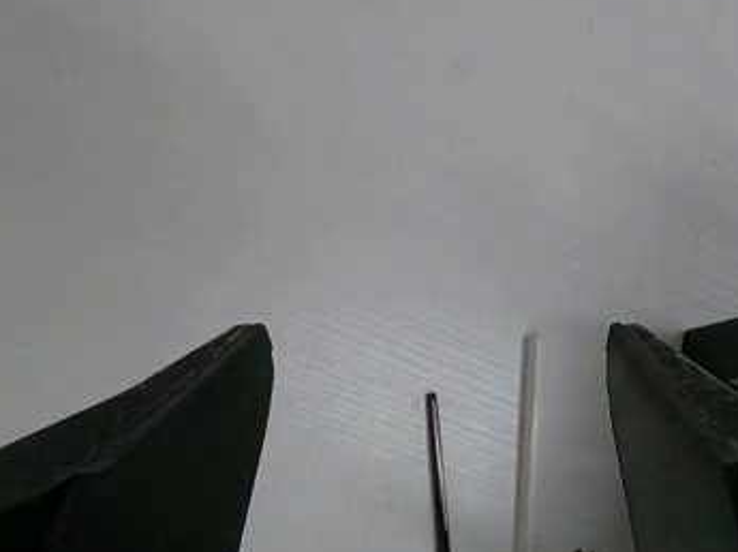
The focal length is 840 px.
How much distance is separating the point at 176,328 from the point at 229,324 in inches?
0.76

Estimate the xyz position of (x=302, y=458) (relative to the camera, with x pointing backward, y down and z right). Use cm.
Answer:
(-31.9, 6.8, -2.4)

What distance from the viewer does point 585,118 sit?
1.294ft

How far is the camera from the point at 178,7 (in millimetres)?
343

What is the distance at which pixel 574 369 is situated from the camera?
362 millimetres

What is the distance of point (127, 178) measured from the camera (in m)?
0.32

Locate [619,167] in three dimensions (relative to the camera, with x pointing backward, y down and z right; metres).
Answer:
(-0.394, -0.052, 0.121)

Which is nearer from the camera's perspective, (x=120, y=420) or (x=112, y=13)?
(x=120, y=420)

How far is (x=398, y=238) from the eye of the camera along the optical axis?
35.1 cm

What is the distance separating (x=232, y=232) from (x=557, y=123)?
163mm

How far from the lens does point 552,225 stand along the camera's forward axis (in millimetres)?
375

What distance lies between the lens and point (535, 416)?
0.35 metres

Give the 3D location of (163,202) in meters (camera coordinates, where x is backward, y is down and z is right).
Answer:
(-0.324, -0.028, -0.076)

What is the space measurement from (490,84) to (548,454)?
0.17 m

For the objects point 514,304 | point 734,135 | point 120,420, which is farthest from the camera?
point 734,135

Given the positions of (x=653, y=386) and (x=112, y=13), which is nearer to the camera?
(x=653, y=386)

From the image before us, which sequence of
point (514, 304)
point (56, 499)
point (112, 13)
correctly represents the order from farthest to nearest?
point (514, 304)
point (112, 13)
point (56, 499)

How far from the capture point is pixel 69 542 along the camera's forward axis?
0.264 feet

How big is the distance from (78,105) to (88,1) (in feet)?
0.14

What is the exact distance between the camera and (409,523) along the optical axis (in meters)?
0.33

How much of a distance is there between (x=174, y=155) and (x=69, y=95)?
0.04 metres

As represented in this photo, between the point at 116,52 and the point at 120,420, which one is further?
the point at 116,52

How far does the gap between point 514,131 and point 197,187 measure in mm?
145
